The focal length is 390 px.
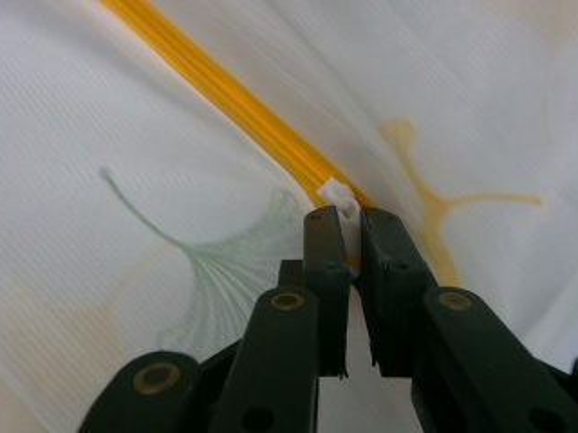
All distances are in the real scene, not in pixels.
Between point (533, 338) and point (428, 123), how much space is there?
8.4 cm

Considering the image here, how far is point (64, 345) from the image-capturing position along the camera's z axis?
138mm

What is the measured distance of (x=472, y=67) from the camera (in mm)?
129

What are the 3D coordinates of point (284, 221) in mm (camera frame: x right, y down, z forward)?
(-1, 1, 124)

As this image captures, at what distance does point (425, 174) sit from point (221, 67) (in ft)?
0.256

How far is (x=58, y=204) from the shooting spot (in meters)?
0.137

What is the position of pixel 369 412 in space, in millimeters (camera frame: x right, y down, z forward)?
(27, 65, 128)

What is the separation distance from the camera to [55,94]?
135 millimetres

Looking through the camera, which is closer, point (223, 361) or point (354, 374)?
point (223, 361)

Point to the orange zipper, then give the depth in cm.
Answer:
(223, 89), 13.3 cm

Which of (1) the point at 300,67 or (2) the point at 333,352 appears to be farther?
(1) the point at 300,67

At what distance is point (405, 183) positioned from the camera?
0.444ft

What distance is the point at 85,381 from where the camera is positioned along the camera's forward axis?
0.138m

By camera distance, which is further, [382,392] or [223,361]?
[382,392]

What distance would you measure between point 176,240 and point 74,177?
40 millimetres

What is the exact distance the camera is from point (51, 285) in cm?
13.8

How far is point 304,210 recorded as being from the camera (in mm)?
124

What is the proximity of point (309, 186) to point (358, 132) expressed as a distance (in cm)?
2.8
